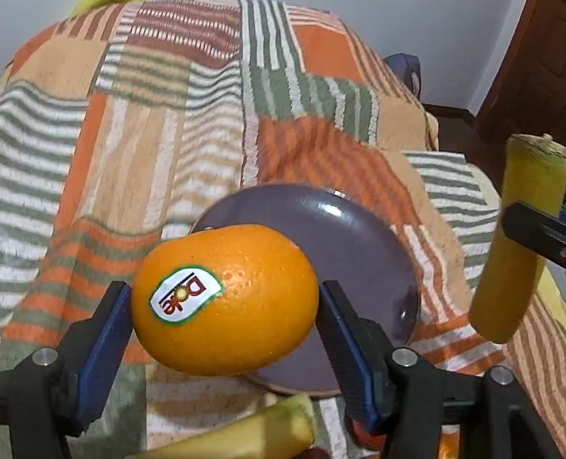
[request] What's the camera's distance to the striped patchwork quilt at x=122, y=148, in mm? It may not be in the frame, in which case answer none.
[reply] about 329 millimetres
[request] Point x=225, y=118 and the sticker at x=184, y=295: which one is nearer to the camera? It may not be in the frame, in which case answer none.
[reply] the sticker at x=184, y=295
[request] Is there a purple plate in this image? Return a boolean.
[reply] true
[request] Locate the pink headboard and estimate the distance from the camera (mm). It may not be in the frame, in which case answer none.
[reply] none
